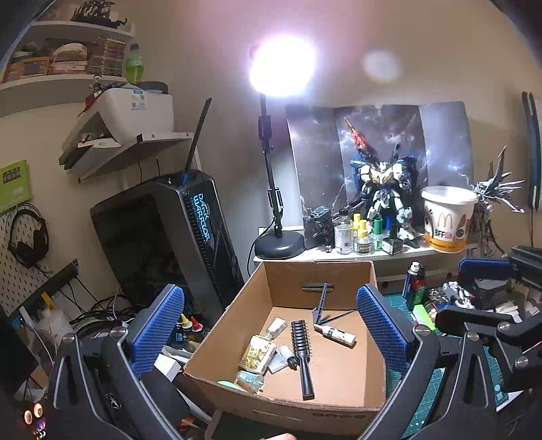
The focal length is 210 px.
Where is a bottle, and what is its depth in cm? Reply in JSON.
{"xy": [343, 226], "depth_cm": 49.0}
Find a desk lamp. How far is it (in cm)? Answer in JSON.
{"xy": [283, 63], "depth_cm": 40.6}
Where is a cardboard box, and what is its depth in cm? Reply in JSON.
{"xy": [349, 378], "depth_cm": 30.8}
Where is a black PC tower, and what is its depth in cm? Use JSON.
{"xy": [162, 231], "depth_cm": 49.8}
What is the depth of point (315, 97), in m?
0.526
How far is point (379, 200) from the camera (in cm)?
47.8
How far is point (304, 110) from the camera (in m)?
0.498
